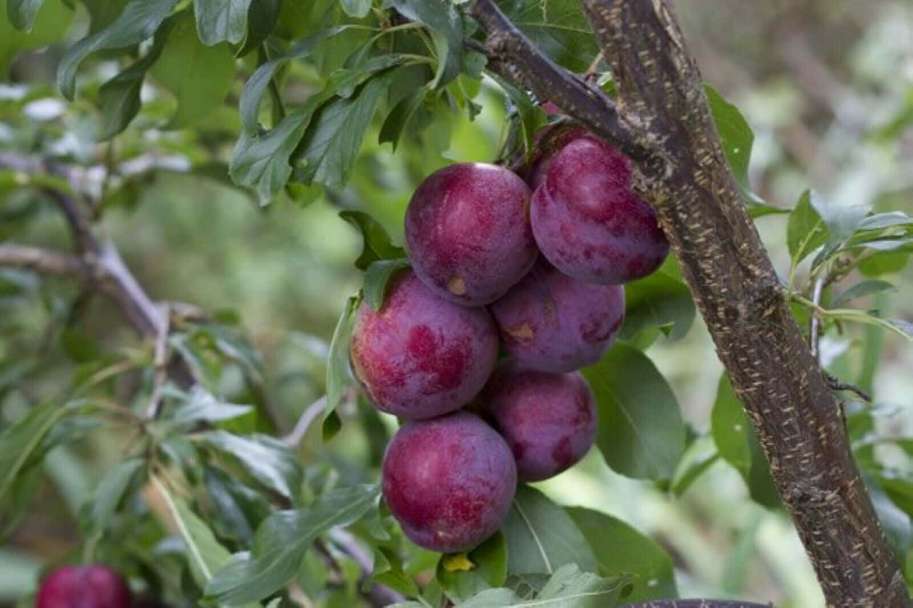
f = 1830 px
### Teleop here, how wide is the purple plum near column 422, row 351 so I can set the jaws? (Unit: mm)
50 mm

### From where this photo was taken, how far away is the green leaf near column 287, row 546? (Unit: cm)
68.9 cm

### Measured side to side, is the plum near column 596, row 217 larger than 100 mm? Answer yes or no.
no

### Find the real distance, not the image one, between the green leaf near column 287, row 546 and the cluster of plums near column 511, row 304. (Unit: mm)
131 mm

